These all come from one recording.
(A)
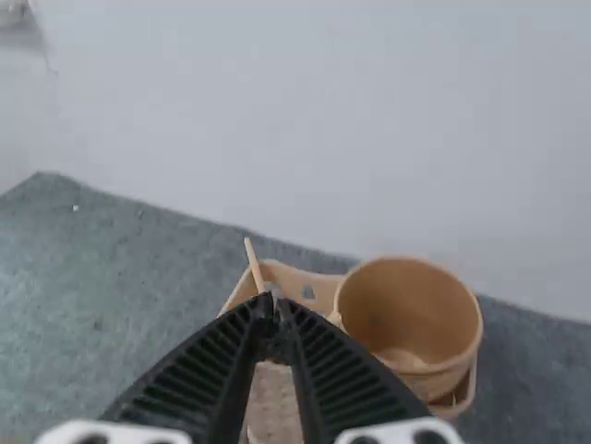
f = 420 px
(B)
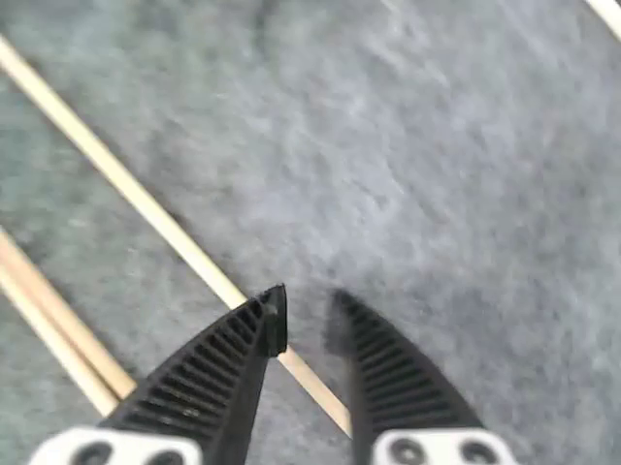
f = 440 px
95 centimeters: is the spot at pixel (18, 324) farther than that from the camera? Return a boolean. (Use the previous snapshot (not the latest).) false
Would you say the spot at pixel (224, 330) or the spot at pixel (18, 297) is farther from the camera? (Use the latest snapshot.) spot at pixel (18, 297)
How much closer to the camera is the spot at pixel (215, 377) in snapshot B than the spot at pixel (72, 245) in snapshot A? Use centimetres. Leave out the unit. 48.0
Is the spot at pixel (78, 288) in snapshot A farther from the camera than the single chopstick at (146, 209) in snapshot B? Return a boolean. true
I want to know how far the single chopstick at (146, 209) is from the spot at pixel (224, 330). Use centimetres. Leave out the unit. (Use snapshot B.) 5.7
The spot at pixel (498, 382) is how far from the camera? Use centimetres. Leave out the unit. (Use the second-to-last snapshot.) 38.1
